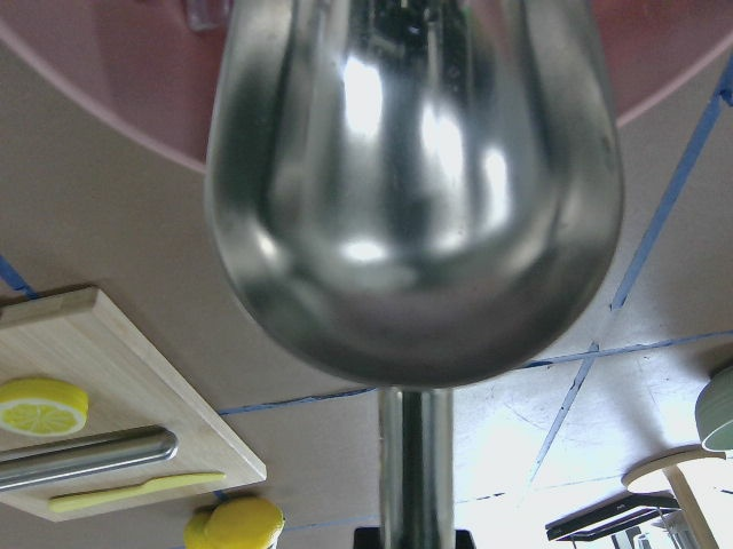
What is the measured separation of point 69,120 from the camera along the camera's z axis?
0.233 m

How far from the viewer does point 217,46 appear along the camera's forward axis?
0.154 m

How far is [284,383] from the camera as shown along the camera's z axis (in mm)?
441

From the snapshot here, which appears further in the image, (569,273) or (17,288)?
(17,288)

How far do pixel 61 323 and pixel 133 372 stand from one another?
68 mm

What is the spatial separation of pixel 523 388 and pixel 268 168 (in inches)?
18.30

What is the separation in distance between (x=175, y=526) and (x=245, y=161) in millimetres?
729

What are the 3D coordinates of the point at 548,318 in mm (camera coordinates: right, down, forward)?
(36, 9, 106)

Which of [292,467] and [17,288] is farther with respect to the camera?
[292,467]

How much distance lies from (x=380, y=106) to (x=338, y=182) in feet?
0.048

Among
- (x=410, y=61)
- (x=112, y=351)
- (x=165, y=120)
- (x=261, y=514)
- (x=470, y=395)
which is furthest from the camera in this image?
(x=261, y=514)

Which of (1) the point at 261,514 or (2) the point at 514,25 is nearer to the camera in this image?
(2) the point at 514,25

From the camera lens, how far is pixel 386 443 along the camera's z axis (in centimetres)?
11.1

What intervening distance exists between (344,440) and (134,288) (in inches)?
11.95

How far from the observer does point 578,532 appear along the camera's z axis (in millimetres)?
1018

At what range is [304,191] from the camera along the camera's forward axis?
0.095 m

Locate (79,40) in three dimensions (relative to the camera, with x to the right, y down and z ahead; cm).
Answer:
(-7.0, -5.7, 12.8)

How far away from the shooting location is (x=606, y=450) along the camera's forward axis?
696 mm

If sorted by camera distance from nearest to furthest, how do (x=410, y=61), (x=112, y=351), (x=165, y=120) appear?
(x=410, y=61), (x=165, y=120), (x=112, y=351)

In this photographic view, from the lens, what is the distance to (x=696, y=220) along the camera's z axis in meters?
0.347

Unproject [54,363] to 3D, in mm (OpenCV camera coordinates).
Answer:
(-204, 59, 344)

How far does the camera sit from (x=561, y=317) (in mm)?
108

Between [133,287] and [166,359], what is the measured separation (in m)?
0.086
